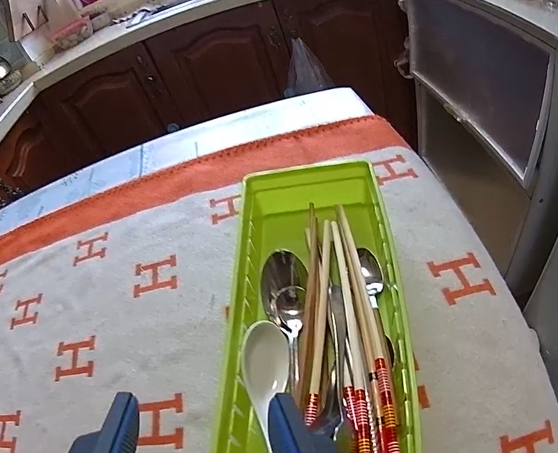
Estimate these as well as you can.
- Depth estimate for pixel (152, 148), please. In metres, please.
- Roughly 0.555 metres.
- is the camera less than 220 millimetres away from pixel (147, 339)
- no
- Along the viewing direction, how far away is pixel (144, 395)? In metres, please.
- 0.262 metres, roughly.
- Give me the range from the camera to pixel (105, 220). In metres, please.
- The depth is 0.442 metres.
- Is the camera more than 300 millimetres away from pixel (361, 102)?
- yes
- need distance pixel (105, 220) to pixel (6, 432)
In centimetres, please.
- I'd say 28.0 centimetres.
